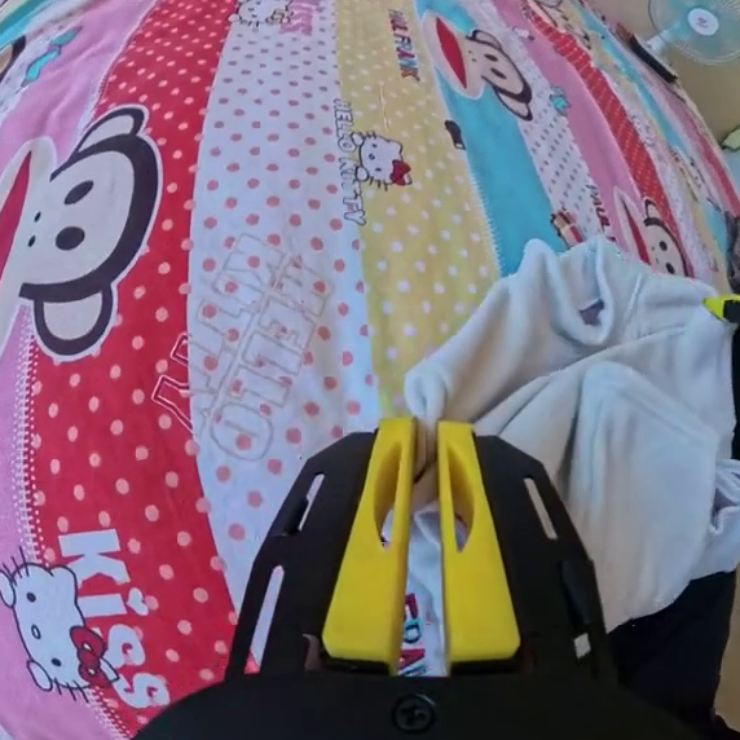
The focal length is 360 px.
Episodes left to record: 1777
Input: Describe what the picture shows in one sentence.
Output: A gripper with yellow fingers holds the edge of a crumpled white piece of clothing lying on a brightly striped sheet printed with cartoon monkeys and cats, with a fan in the background.
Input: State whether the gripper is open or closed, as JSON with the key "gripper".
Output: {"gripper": "closed"}
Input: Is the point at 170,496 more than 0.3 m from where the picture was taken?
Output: no
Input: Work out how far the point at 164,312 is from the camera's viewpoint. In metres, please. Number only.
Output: 0.249
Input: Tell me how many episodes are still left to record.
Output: 1777 episodes
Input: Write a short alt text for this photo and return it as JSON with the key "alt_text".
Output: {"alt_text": "A black and yellow gripper pinching a white garment on a colourful striped cartoon-print bedsheet"}
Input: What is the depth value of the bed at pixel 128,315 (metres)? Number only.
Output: 0.242
